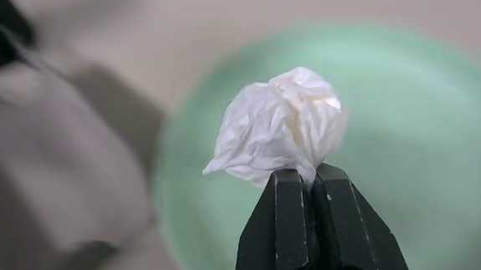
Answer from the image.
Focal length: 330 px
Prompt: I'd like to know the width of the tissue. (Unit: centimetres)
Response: 3.7

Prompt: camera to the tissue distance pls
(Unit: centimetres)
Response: 9.4

